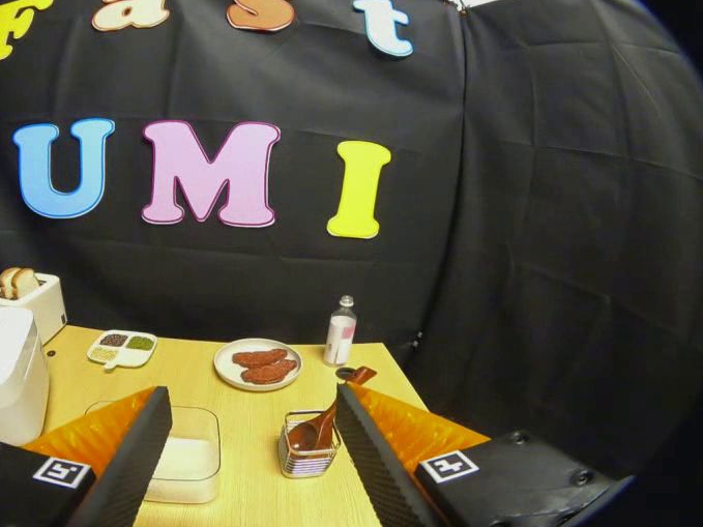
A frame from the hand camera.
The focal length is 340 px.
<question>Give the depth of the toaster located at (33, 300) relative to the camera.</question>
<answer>48.2 cm.</answer>
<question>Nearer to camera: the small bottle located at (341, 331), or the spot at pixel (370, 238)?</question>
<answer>The small bottle located at (341, 331).</answer>
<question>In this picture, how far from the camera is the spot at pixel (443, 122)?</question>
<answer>100.9 cm.</answer>
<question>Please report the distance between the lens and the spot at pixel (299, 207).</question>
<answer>86.8 cm.</answer>
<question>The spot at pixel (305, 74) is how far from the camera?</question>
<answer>78.6 cm.</answer>
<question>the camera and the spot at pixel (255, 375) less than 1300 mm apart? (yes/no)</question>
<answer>Yes.</answer>
